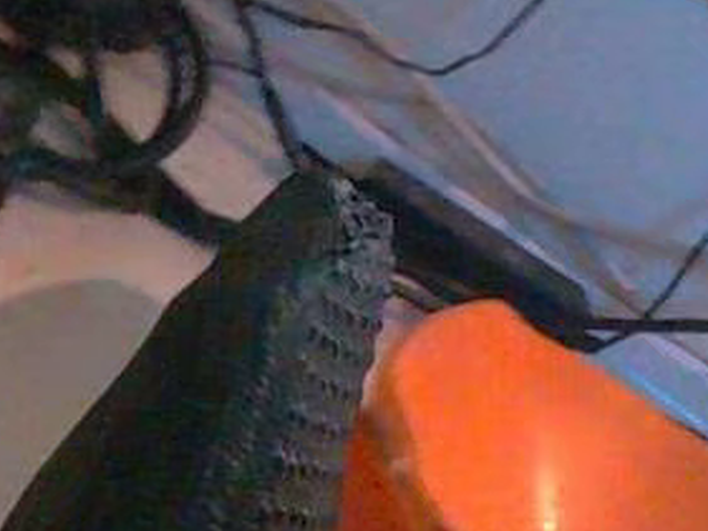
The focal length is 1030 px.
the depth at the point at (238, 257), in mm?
85 mm or so.
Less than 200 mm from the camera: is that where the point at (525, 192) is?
No.
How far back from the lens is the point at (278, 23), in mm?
Looks like 561 mm.
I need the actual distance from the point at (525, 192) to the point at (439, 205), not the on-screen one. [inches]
roughly 1.9 in
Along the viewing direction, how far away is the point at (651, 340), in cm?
Looks like 54.5 cm.
